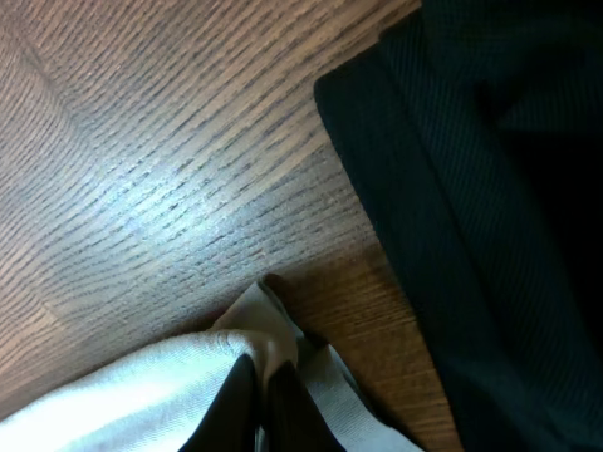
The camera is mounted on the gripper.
**Question:** Of the surface at column 417, row 330 and the surface at column 442, row 50, which one is farther from the camera?
**Answer:** the surface at column 417, row 330

**Question:** Give me the range from the camera to the table at pixel column 89, row 150.
**Answer:** about 0.125 meters

**Question:** For my depth test, please say which of the surface at column 307, row 293 and the surface at column 469, row 197 is the farther object.
**Answer:** the surface at column 307, row 293

**Question:** Check whether the surface at column 353, row 119 lies at a greater depth than the surface at column 91, row 141. (yes/no)
**Answer:** no

**Question:** camera to the surface at column 112, row 69 distance pls
**Answer:** about 0.112 meters

**Question:** Please estimate how far the surface at column 91, row 141 lies from the table at pixel column 89, row 150.
**Answer:** about 0.003 meters

